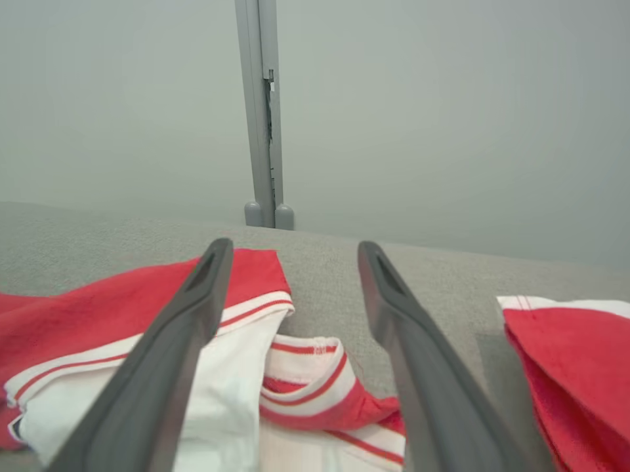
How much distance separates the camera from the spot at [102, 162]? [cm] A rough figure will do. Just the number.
73
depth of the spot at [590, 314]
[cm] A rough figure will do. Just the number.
19
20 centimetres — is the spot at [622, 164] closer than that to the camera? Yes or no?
No
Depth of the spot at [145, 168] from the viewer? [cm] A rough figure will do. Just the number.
71
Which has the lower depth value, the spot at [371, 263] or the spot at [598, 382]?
spot at [371, 263]
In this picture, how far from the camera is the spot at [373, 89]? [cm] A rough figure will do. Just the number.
53
